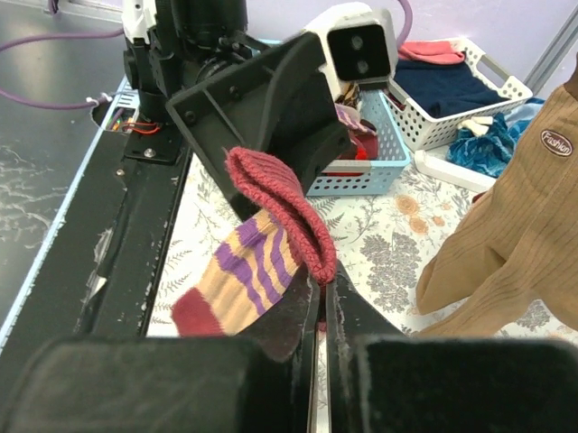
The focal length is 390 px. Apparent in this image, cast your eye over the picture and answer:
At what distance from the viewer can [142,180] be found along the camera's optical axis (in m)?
0.557

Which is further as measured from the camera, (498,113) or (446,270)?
(498,113)

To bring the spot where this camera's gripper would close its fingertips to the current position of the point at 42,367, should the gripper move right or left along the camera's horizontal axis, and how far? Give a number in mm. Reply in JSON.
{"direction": "left", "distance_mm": 35}

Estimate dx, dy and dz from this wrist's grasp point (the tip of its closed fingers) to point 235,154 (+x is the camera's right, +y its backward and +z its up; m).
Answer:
(-0.034, -0.006, 0.044)

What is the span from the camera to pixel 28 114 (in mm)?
601

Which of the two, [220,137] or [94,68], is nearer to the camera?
[220,137]

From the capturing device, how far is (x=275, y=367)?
0.043 m

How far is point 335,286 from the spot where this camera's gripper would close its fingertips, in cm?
3.6

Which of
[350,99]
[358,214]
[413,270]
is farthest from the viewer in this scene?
[350,99]

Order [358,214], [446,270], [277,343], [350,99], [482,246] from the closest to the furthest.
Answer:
[277,343] → [482,246] → [446,270] → [358,214] → [350,99]

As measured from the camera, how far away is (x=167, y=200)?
0.544m

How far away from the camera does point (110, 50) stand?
72.4 centimetres

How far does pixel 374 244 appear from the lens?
551 mm

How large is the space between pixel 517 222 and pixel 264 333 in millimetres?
289

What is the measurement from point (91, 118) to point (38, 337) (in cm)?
33.8

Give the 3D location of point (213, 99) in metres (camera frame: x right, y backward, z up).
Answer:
(-0.042, -0.226, 0.066)

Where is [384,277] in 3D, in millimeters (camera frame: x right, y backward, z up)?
(130, -520, -83)

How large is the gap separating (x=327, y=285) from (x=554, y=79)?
3.182 feet

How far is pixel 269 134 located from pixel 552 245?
0.683ft

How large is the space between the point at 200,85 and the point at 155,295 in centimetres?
30.9

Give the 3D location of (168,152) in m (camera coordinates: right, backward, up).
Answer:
(-0.174, -0.589, 0.093)

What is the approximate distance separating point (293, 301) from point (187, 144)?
55.2 centimetres

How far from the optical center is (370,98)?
2.182ft

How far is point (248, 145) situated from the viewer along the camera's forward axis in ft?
0.673

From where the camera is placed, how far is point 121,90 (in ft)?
2.181

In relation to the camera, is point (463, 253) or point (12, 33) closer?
point (463, 253)

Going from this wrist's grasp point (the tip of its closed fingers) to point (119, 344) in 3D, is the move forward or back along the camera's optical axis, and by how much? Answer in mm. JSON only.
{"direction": "back", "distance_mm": 112}
